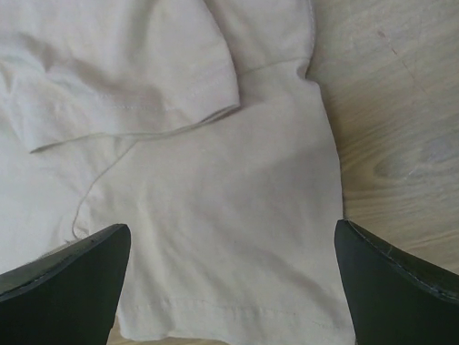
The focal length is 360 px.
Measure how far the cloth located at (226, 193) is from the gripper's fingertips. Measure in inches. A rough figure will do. 3 inches
